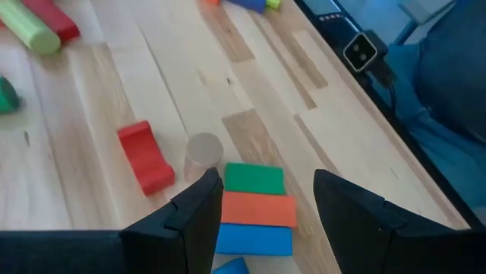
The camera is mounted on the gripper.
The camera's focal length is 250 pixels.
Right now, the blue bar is 13.2 cm from the gripper tips.
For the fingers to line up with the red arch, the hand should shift 10.6 cm to the left.
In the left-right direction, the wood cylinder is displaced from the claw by 4.4 cm to the left.
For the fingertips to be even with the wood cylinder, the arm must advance 8.5 cm.
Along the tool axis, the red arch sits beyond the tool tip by 11.7 cm.
